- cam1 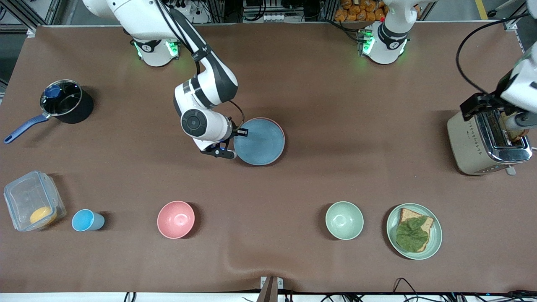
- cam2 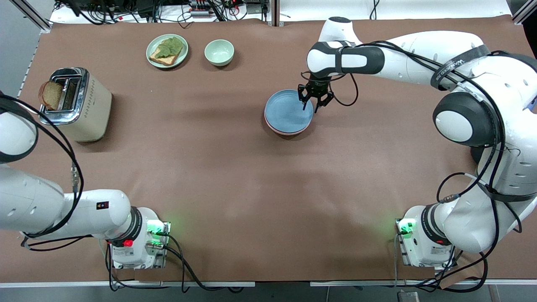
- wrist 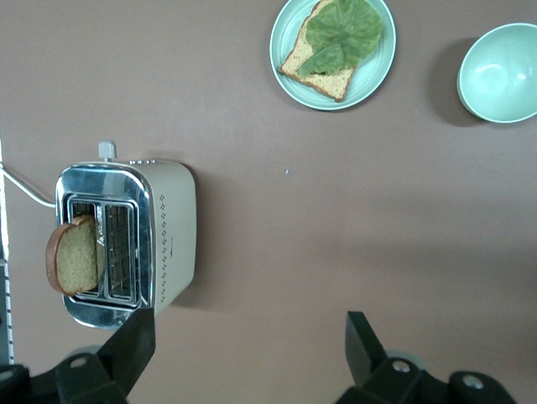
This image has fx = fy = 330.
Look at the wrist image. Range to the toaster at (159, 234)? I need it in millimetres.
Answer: roughly 463mm
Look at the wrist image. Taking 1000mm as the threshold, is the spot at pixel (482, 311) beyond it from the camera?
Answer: no
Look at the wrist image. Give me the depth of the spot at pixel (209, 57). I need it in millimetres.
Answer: roughly 569mm
